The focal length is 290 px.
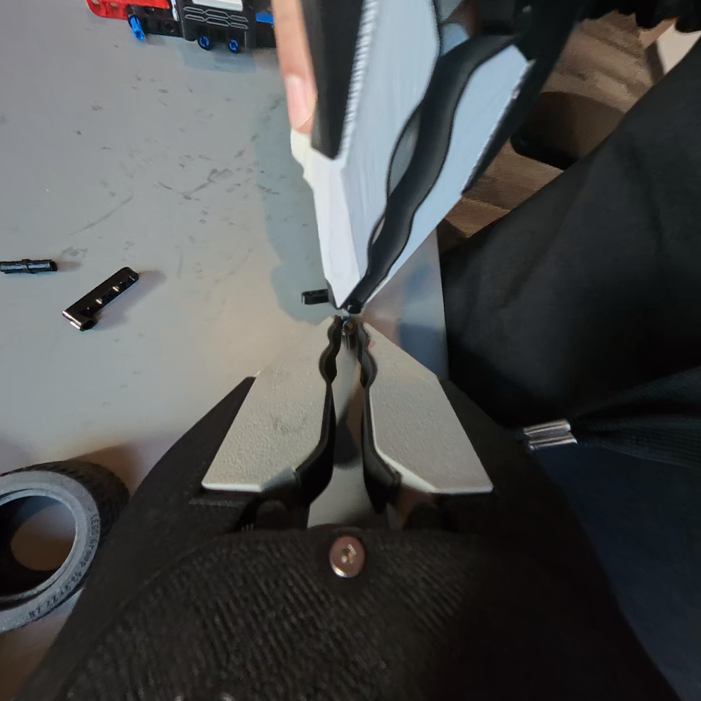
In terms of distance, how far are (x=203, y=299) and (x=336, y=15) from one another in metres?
0.111

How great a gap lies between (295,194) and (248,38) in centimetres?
9.5

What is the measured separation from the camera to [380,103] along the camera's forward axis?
3.19 inches

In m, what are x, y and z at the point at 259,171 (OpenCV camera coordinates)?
(-0.051, -0.100, 0.164)

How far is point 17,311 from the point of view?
0.382ft

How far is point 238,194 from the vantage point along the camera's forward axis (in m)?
0.157

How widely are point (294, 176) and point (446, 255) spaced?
113mm

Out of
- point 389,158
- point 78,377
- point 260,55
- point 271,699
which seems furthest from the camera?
point 260,55

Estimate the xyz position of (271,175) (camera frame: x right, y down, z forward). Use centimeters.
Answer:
(-4.5, -9.9, 16.6)

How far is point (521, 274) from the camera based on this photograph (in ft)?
0.479

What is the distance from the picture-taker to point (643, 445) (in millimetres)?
91

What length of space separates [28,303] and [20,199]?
4.8cm

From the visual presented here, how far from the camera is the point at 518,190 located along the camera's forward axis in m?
1.297

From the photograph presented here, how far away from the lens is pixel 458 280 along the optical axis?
17.8 cm

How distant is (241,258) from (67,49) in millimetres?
135

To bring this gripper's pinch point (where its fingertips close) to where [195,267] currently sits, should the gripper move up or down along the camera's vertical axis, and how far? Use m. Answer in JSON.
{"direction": "up", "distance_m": 0.025}

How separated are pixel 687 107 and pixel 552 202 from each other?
0.050 metres

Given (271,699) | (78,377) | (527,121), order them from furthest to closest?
(527,121)
(78,377)
(271,699)

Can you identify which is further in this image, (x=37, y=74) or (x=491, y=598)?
(x=37, y=74)

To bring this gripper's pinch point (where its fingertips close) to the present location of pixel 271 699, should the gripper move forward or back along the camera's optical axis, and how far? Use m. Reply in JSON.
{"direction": "back", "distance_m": 0.115}

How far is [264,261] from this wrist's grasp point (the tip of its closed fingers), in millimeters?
54

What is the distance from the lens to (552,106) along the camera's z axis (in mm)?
295

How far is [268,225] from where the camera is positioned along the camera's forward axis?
158 mm

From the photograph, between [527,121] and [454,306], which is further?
[527,121]

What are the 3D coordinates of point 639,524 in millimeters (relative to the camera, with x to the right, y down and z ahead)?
(93, 56, 94)

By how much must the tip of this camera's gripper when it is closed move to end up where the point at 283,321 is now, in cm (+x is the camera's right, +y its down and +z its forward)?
(-3.3, 0.1, -0.4)

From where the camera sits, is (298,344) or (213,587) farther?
(298,344)
